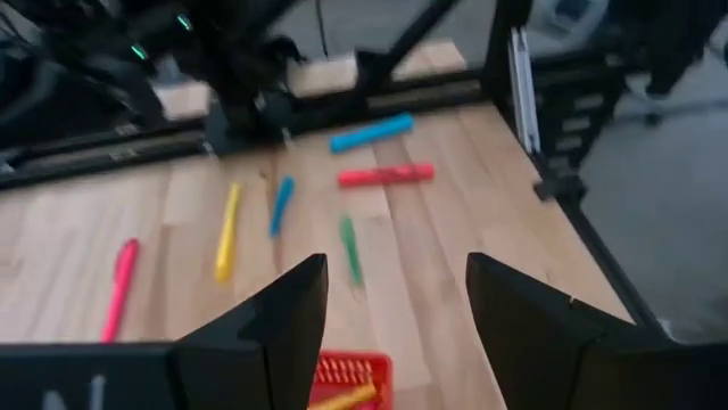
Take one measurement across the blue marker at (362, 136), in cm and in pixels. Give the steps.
Physical size: about 12.0 cm
Endpoints: (330, 147), (411, 120)
Size in pixels = sqrt((411 - 330)^2 + (147 - 120)^2) = 85 px
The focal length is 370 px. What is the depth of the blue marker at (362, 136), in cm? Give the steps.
Depth = focal length * physical size / size in pixels = 370 * 12.0 / 85 = 52.2 cm
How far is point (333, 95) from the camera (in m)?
0.544
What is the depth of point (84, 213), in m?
0.473
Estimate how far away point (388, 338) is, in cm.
35.0
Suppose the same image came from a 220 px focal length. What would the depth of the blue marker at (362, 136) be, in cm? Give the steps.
Depth = focal length * physical size / size in pixels = 220 * 12.0 / 85 = 31.1 cm
